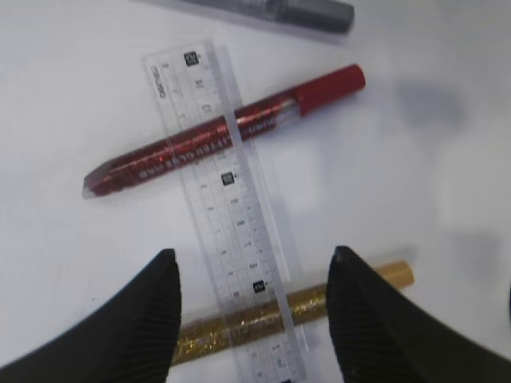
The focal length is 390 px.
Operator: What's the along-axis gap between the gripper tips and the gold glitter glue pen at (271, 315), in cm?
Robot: 4.2 cm.
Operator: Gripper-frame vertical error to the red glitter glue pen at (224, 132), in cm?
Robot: Up by 2.1 cm.
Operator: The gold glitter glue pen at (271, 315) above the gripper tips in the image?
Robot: No.
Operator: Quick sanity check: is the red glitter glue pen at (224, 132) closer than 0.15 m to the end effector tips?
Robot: Yes.
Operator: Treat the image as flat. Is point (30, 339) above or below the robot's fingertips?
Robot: Below.
